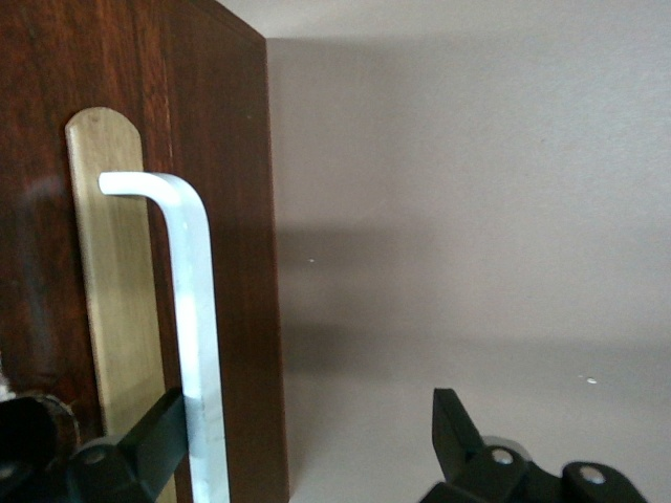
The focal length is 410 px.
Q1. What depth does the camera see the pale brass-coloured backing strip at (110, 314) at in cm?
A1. 14.0

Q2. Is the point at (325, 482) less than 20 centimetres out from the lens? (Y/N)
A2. N

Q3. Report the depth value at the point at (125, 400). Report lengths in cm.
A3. 14.6

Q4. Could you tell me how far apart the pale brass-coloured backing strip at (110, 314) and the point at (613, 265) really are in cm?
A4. 25.2

